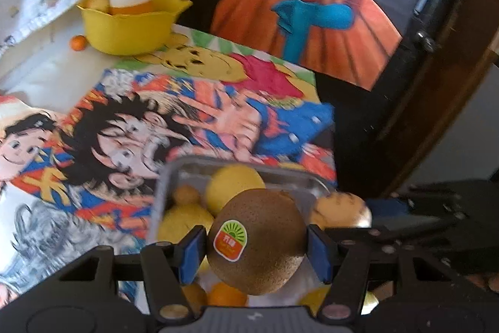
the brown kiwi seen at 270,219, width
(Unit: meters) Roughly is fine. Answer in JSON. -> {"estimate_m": 0.05}
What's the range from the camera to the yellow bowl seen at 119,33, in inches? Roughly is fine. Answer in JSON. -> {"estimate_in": 15}
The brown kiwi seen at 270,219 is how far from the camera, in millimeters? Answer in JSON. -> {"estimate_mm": 136}
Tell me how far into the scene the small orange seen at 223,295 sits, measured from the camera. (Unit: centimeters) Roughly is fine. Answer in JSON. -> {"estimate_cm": 20}
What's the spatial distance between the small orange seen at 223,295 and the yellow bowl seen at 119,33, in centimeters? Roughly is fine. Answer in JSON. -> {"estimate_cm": 42}
